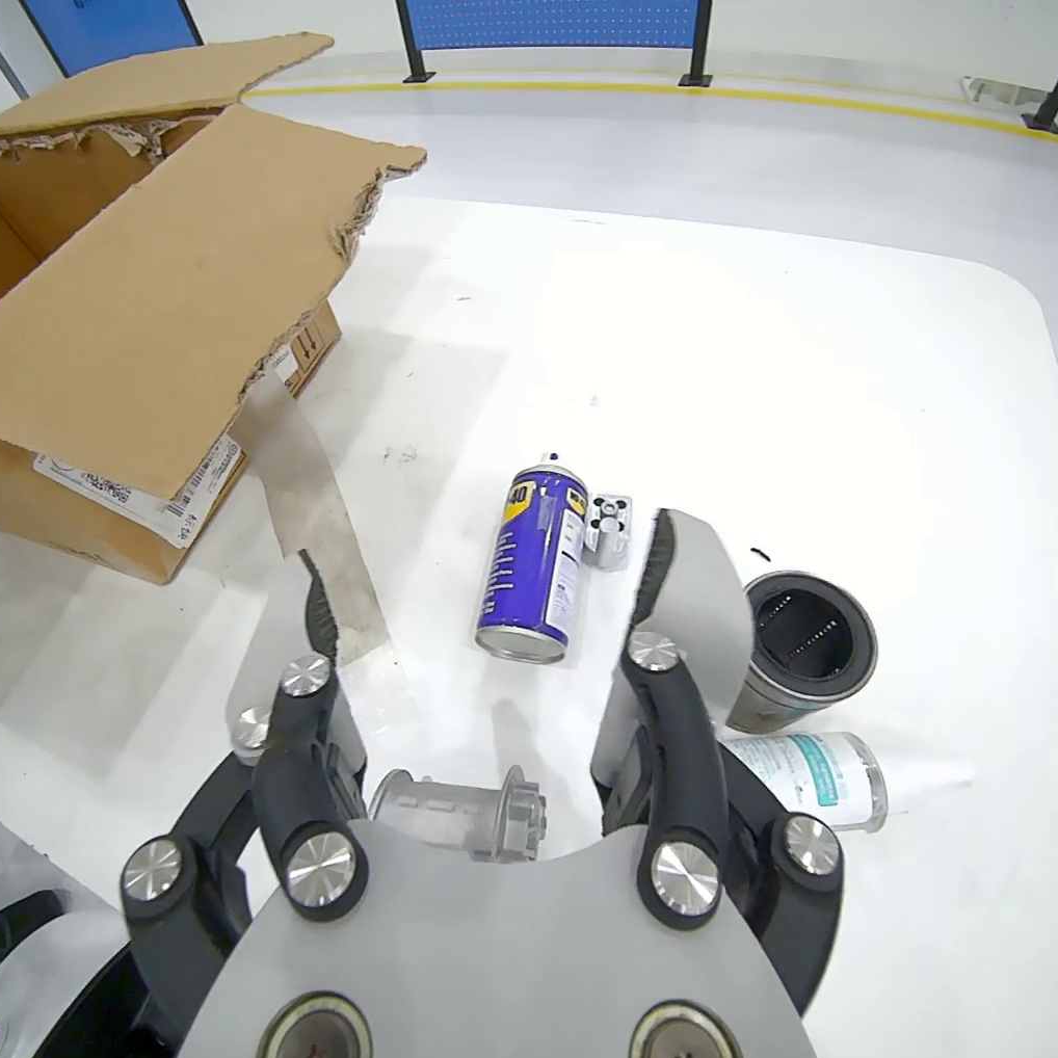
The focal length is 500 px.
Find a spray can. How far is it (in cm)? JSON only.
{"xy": [533, 565], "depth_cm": 23.1}
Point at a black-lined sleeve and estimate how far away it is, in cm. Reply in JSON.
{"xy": [804, 647], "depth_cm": 19.8}
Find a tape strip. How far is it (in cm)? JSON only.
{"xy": [322, 519], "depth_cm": 31.6}
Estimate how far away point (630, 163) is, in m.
1.829
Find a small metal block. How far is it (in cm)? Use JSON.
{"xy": [610, 531], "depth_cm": 26.8}
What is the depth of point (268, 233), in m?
0.226
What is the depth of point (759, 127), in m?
1.897
